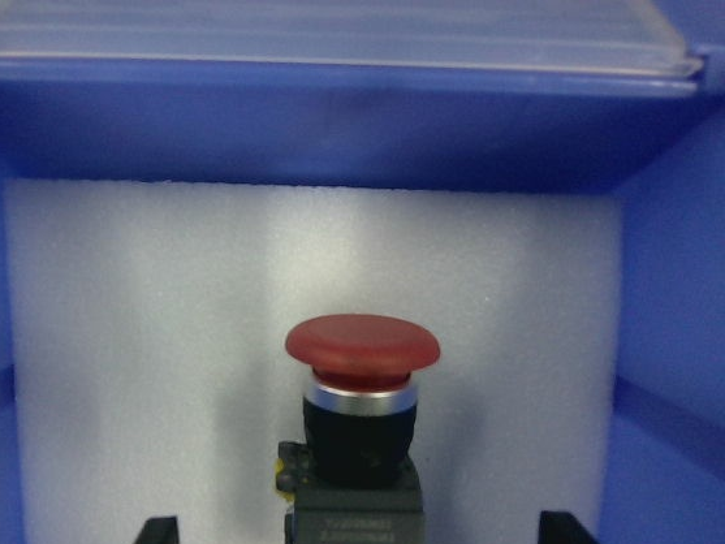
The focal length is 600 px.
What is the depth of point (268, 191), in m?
0.174
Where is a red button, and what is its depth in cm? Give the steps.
Pixel: (355, 352)
Opposite edges: (286, 347), (437, 357)
Size in pixels = sqrt((437 - 286)^2 + (357 - 347)^2) = 151 px
Actual size ≈ 4.1 cm
Depth = focal length * actual size / size in pixels = 600 * 4.1 / 151 = 16.3 cm
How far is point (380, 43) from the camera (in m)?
0.130
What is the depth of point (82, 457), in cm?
18.3
